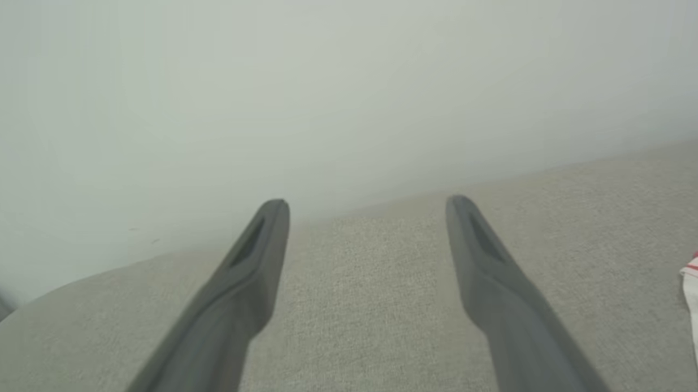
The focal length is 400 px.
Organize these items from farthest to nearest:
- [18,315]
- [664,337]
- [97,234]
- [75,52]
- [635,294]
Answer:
[97,234] → [75,52] → [18,315] → [635,294] → [664,337]

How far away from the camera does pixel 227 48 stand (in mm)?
505

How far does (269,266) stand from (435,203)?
0.341 m

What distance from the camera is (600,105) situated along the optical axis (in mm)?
552

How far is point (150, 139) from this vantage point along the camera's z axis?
0.564 m

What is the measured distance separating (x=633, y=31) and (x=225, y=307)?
0.643m

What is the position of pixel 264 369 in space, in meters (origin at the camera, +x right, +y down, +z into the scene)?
(-0.054, 0.112, 0.265)

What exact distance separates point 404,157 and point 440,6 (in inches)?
8.34

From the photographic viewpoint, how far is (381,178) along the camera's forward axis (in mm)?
603

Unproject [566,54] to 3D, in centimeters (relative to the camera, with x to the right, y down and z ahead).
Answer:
(30.1, -19.6, 51.4)

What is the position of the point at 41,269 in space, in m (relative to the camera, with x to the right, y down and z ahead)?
(-0.494, 0.117, 0.672)

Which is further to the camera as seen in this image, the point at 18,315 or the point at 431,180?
the point at 431,180

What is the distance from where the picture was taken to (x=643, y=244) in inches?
10.82

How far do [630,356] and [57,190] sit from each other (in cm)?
70.6

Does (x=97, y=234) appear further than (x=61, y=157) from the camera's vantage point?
Yes

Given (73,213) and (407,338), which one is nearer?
(407,338)

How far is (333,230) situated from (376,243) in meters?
0.057

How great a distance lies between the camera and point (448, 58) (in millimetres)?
513

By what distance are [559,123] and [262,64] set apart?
0.433 metres

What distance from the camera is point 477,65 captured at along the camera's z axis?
519mm

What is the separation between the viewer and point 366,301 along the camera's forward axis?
0.966ft

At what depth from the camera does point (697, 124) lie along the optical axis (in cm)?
57.2

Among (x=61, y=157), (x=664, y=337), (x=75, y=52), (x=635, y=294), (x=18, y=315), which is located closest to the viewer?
(x=664, y=337)
